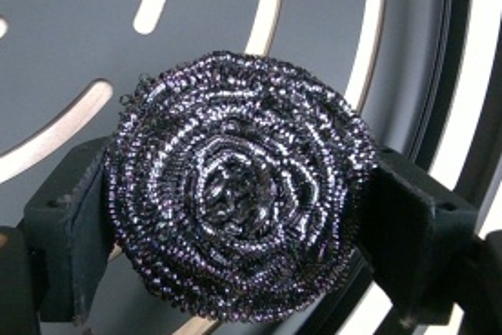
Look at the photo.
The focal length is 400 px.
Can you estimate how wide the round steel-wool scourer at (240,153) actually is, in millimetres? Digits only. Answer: 54
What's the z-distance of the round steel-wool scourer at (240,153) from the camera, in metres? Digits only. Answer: 0.078
